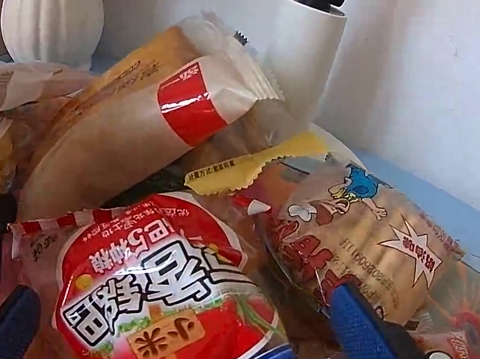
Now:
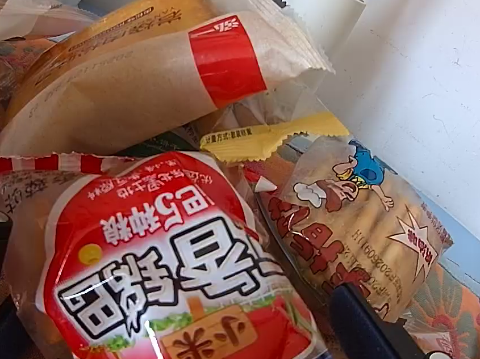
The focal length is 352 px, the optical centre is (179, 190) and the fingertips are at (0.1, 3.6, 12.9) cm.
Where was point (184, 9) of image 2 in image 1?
[163, 60]
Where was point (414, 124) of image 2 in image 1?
[425, 123]
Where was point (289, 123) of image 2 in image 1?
[270, 149]
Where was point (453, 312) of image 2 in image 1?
[479, 308]
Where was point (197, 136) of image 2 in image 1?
[185, 174]
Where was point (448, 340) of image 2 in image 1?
[462, 338]
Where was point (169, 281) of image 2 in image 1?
[138, 295]
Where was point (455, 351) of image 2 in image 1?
[478, 348]
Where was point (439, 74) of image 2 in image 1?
[440, 69]
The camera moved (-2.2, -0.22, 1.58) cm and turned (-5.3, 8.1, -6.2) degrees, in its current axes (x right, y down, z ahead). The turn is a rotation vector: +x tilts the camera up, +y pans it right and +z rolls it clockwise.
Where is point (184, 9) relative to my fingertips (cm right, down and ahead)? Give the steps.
In image 1: (163, 60)
Lens distortion: significant, but it mostly cancels in the depth
With the camera's turn undone = (163, 60) rotated by (5.3, -8.1, 6.2) degrees = (128, 16)
Shift in x = 128 - 184 = -56 px
Pixels from centre = 128 - 179 = -51 px
Depth = (focal length · move right - pixels from centre · move ahead) / shift = (352 · (-2.2) - (-51) · 1.58) / (-56) = (-774.4 - (-80.58)) / (-56) = -693.82 / (-56) = 12.4 cm
Right of the camera ≈ 0.2 cm
Down from the camera ≈ -7.0 cm
Offset = (right, down, depth) - fingertips = (0.2, -7.0, 12.4) - (0.1, 3.6, 12.9) = (0.1, -10.6, -0.5) cm
Between the fingers? no
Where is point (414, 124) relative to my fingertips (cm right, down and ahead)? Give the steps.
In image 1: (425, 123)
Lens distortion: too large to triangulate
Depth ≈ 25.1 cm
Right of the camera ≈ 20.3 cm
Down from the camera ≈ -5.7 cm
Offset = (right, down, depth) - fingertips = (20.3, -5.7, 25.1) - (0.1, 3.6, 12.9) = (20.2, -9.3, 12.2) cm
Between the fingers? no
